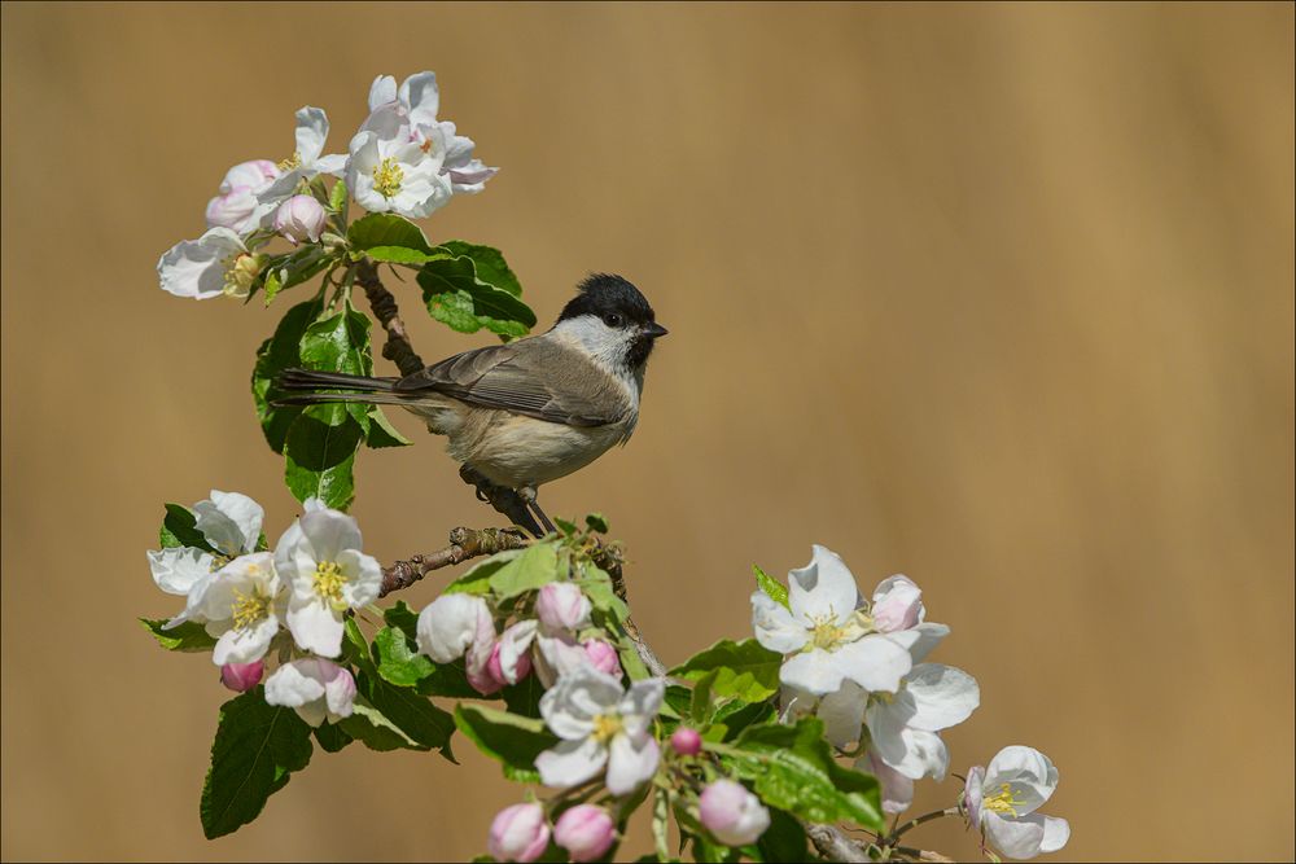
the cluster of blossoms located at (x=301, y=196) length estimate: 9.2 cm.
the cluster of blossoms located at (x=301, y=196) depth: 51.2 cm.
